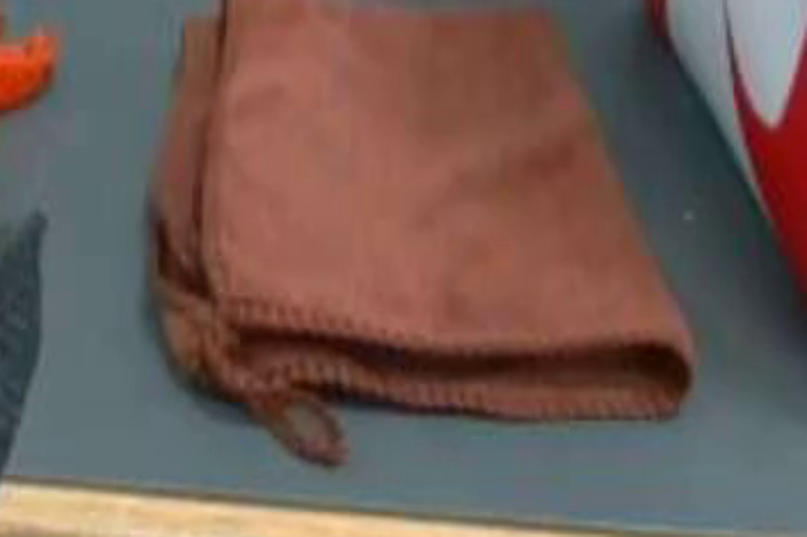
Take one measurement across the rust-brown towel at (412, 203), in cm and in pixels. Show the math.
Actual size ≈ 14.9 cm
Edge pixels: (153, 240), (615, 175)
Apparent size = sqrt((615 - 153)^2 + (240 - 175)^2) = 467 px
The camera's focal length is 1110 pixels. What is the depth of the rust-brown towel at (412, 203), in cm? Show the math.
Depth = focal length * actual size / apparent size = 1110 * 14.9 / 467 = 35.4 cm
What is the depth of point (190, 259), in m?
0.301
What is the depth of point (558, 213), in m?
0.347
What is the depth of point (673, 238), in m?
0.365
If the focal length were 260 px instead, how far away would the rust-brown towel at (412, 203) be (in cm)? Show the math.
Depth = focal length * actual size / apparent size = 260 * 14.9 / 467 = 8.3 cm
